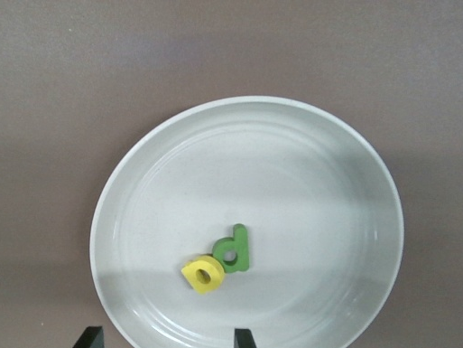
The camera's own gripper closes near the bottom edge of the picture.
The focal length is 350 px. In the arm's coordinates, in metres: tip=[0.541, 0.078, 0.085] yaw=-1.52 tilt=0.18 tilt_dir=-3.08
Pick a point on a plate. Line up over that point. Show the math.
Plate: at (270, 164)
Going straight down, the gripper lands at: (176, 268)
Error right in the image ≈ 0.062 m
Error up in the image ≈ 0.072 m
Image right, in the arm's axes = (cos(yaw), sin(yaw)) = (cos(-1.52), sin(-1.52)) = (0.051, -0.999)
Image up, in the arm's axes = (-sin(yaw), cos(yaw)) = (0.999, 0.051)
Move = error right × image right + error up × image up = 0.062 × (0.051, -0.999) + 0.072 × (0.999, 0.051) = (0.075, -0.058) m
Goal = tip + move = (0.541, 0.078) + (0.075, -0.058) = (0.616, 0.020) m
Length of the move = √(0.075² + (-0.058)²) = 0.095 m
Lined up to begin with (within 0.02 m)? 0.095 ≥ 0.02, so no
